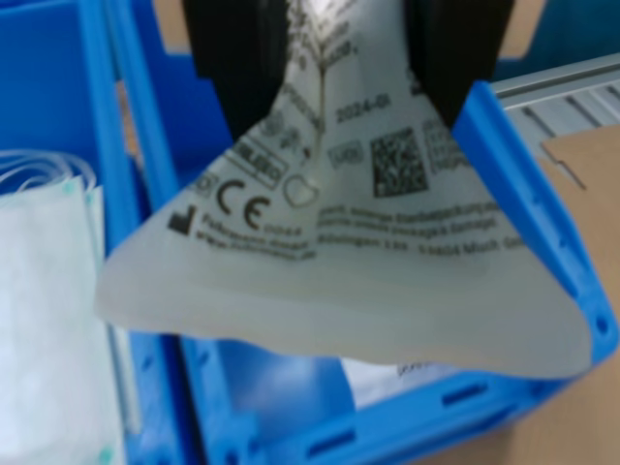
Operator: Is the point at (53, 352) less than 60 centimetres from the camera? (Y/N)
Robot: Y.
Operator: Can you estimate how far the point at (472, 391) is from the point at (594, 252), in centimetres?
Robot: 16.9 centimetres.
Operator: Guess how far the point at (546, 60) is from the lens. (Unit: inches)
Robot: 24.4 inches.
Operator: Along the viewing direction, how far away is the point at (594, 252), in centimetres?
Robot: 37.4 centimetres.
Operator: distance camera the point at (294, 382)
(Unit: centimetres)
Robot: 30.7 centimetres.
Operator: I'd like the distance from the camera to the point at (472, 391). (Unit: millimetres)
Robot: 254 millimetres.
